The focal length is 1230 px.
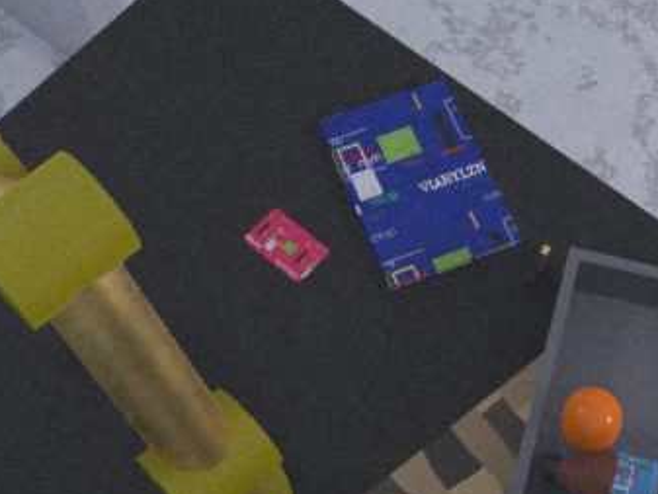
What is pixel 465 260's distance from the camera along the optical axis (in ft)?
4.537

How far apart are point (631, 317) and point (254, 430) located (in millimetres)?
471

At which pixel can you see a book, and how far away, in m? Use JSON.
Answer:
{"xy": [418, 184], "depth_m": 1.426}

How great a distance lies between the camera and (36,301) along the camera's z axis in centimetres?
88.5

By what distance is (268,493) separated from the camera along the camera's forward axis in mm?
1247

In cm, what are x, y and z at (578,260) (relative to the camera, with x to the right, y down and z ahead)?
(26.5, 1.4, 129.2)

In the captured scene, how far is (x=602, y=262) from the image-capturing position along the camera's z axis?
128.9cm

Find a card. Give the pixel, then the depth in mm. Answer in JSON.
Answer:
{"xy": [286, 245], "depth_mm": 1413}

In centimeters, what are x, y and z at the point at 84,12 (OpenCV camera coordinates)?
(-41.7, -40.1, 221.1)

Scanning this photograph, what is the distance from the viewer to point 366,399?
4.334ft

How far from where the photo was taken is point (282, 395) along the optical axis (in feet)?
4.366

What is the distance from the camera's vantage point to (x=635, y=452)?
4.150 ft

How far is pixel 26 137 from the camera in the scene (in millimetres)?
1504

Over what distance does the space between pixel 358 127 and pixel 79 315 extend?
607 mm

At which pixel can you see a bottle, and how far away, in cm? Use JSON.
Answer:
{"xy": [637, 491], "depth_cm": 118.2}
